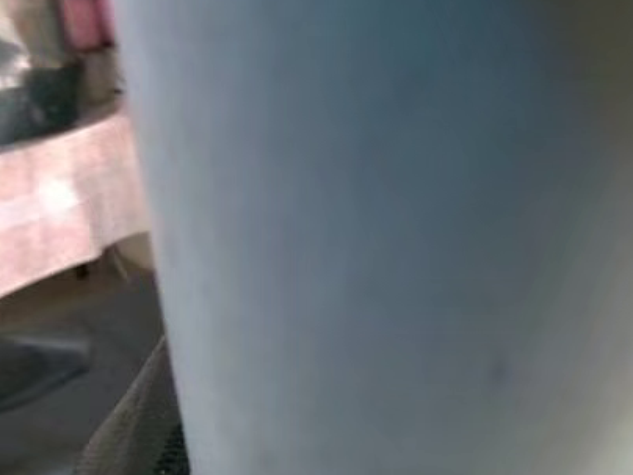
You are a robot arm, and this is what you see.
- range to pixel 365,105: 4.1 cm
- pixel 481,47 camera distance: 3.8 cm
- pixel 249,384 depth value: 5.5 cm
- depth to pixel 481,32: 3.8 cm
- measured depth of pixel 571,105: 3.9 cm
